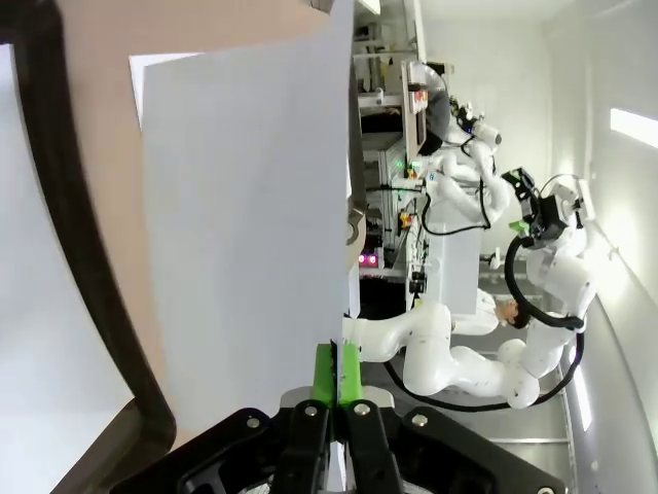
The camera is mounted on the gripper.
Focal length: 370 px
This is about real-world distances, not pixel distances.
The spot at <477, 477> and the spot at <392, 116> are 10 feet apart.
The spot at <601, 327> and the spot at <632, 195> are 4 feet apart.
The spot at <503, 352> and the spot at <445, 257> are 5 feet apart.
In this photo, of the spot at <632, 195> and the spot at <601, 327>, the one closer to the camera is the spot at <632, 195>.
